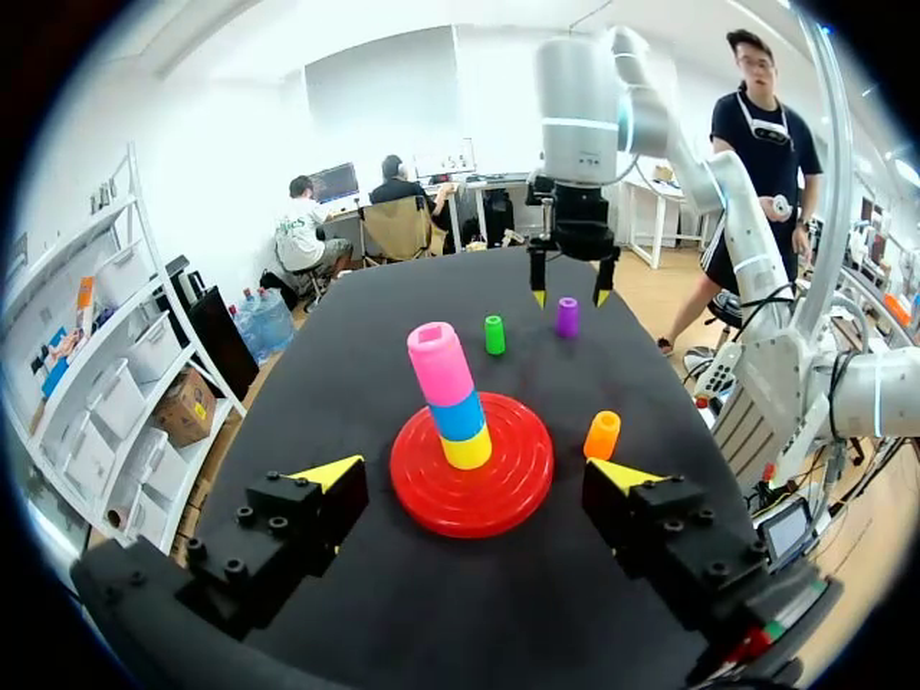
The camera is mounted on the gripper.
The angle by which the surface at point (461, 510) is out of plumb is 86 deg.
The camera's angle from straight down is 54 deg.
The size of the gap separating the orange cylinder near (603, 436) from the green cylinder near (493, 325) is 0.20 m.
